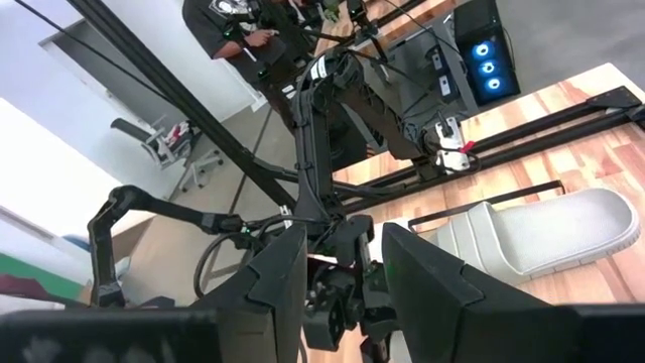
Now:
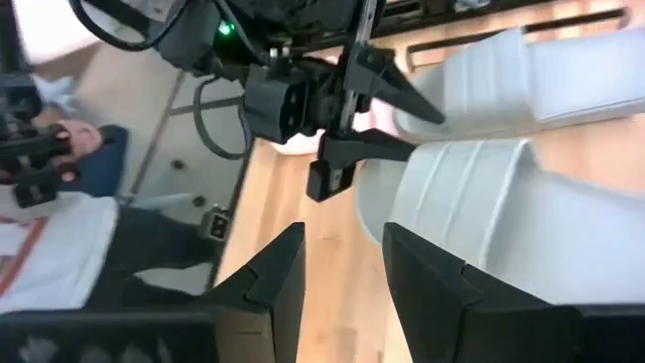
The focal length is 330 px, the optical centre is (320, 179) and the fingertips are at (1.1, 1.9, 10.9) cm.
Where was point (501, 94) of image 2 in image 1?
[485, 259]
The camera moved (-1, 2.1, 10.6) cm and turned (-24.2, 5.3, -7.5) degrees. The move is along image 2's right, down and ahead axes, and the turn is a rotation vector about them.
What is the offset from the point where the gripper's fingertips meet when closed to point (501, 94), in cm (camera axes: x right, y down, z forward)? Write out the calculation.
Same point in image 1: (485, 259)
Lens distortion: small
With the camera's turn undone = (485, 259) rotated by (24.2, -5.3, 7.5) degrees = (443, 135)
Shift in x = 443 - 501 = -58 px
Pixels from centre = 443 - 320 = 123 px
Depth = (focal length * move right - pixels from centre * move ahead) / shift = (330 * (-1) - 123 * 10.6) / (-58) = (-330 - 1303.8) / (-58) = -1633.8 / (-58) = 28.2 cm
Right of the camera: about 15.7 cm
Down from the camera: about -7.4 cm
Offset = (right, down, depth) - fingertips = (15.7, -7.4, 28.2) - (1.1, 1.9, 10.9) = (14.6, -9.3, 17.3) cm
Between the fingers? no
